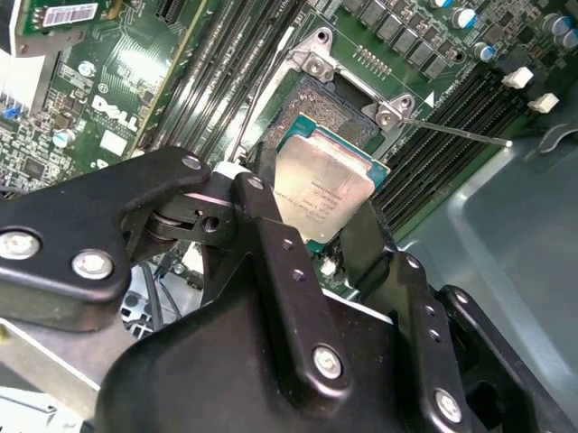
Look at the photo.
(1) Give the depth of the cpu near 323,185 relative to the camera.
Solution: Maybe 0.147 metres.
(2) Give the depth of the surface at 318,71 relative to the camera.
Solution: Maybe 0.179 metres.
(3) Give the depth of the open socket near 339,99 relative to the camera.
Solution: Maybe 0.189 metres.
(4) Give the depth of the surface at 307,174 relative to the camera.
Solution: Maybe 0.145 metres.
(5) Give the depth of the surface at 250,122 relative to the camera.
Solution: Maybe 0.198 metres.
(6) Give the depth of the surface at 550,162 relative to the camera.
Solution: Maybe 0.177 metres.
